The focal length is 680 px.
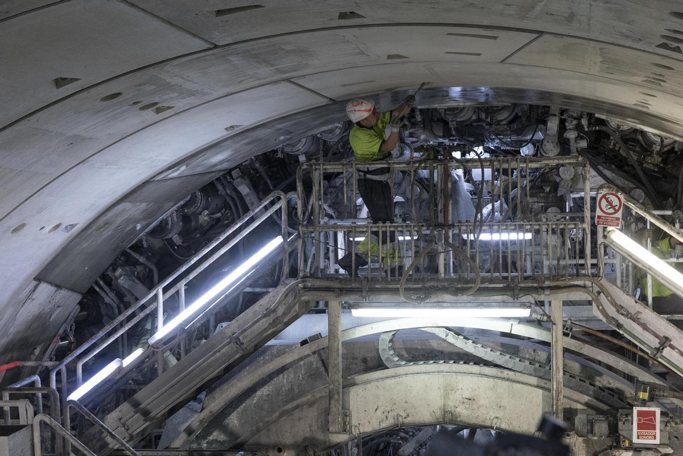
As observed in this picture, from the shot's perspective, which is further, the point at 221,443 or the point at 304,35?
the point at 221,443

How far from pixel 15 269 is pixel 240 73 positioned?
341 centimetres

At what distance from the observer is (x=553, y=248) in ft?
28.0

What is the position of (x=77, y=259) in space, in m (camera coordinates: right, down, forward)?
(-3.25, 0.38, 8.34)

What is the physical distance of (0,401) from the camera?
6180 millimetres

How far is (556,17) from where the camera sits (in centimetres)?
367

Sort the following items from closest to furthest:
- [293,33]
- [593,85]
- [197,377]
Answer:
[293,33], [593,85], [197,377]

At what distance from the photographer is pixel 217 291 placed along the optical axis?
7.45 metres

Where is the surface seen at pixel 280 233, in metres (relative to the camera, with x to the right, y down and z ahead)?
(-0.96, 0.08, 10.58)

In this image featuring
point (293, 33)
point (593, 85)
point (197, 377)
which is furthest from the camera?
point (197, 377)

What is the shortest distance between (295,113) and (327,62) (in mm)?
2292

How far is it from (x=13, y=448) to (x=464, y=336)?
4649 millimetres

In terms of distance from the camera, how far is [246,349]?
270 inches

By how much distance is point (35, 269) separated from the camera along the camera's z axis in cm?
738

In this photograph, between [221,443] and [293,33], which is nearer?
[293,33]

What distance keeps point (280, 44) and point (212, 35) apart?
0.56 meters

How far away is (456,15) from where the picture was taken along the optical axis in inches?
154

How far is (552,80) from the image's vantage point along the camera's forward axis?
6.06 metres

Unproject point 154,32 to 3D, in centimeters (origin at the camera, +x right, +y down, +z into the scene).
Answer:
(-110, -115, 397)

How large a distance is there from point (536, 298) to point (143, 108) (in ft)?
12.7

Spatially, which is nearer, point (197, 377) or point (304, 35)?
point (304, 35)

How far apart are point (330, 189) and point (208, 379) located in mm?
3948

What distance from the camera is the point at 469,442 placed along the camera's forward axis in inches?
191
